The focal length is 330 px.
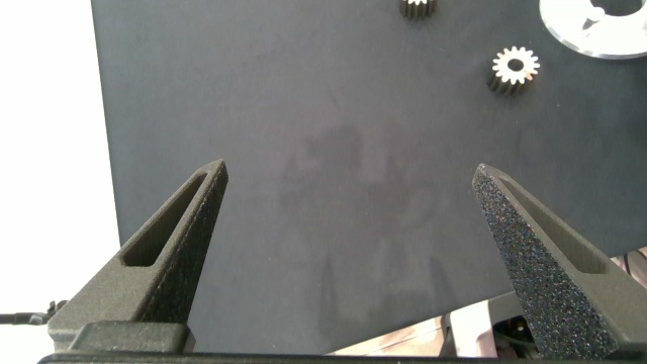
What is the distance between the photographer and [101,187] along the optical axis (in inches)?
15.80

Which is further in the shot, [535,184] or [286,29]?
[286,29]

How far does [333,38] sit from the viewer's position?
0.396 meters

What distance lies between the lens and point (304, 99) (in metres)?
0.381

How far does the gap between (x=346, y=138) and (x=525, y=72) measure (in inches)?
7.25

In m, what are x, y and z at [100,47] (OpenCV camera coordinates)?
(-0.319, -0.193, 0.466)

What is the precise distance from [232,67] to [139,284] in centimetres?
38.8

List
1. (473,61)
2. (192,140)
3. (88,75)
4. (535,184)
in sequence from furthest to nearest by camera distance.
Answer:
(88,75)
(192,140)
(473,61)
(535,184)

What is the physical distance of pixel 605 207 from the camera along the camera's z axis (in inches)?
11.56

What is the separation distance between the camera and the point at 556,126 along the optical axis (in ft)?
1.047

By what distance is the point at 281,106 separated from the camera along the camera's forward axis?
0.384 m

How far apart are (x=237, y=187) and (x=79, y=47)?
346mm

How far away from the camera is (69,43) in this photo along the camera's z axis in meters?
0.479

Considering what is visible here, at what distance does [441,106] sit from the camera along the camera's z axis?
347mm

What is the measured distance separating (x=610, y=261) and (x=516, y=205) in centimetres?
2.5

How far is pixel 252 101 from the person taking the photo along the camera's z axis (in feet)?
1.292

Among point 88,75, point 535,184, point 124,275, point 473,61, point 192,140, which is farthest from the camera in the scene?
point 88,75

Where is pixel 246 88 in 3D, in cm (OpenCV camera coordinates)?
(-9.4, -11.4, 40.1)

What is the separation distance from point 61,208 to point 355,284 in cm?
37.4

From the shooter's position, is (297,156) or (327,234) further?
(297,156)

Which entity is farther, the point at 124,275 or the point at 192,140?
the point at 192,140

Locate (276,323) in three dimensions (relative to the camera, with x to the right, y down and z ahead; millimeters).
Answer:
(-46, 139, 320)

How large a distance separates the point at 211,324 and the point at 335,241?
0.152m
